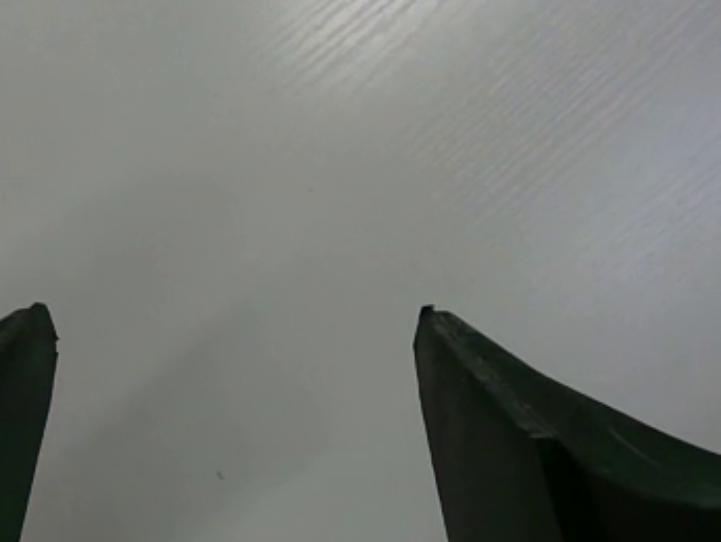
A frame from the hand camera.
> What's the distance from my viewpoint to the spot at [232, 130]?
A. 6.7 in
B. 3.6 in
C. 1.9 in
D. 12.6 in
D.
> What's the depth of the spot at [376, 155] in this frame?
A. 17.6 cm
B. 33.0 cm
B.
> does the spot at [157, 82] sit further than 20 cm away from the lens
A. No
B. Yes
B.
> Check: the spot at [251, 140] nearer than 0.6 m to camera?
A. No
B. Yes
B.
